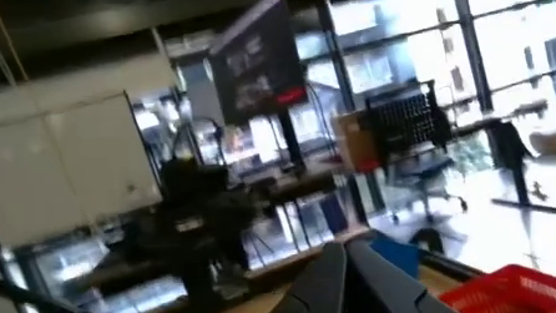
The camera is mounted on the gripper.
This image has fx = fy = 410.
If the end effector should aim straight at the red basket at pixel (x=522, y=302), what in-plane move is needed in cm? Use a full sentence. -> To point right at the red basket at pixel (x=522, y=302), I need to shift 23.0 cm to the right and 22.5 cm down.
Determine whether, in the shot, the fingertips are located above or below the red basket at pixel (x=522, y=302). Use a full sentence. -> The fingertips appear above the red basket at pixel (x=522, y=302) in the shot.
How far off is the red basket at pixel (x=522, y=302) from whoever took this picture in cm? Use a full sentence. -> The red basket at pixel (x=522, y=302) has a depth from the camera of 45.6 cm.
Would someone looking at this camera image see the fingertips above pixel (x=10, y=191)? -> No.
